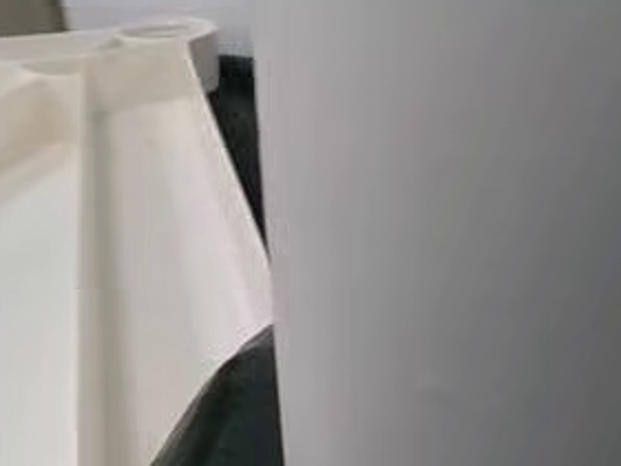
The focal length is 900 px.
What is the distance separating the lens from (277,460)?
0.210ft

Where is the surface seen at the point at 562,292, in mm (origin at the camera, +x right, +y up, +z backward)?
(14, -3, -48)

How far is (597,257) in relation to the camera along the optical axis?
0.154 ft

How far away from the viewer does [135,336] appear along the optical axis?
305 millimetres

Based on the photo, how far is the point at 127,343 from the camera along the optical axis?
0.303 metres

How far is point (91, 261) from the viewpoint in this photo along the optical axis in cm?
35.3

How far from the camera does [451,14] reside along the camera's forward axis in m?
0.044

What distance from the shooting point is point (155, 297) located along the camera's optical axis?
0.328 metres

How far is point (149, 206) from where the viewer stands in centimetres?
40.3

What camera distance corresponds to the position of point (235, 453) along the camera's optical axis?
6.5cm

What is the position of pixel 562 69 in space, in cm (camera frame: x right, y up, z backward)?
(1.3, 0.8, -4.3)

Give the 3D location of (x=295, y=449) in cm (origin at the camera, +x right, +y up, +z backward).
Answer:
(-0.1, -1.4, -5.8)
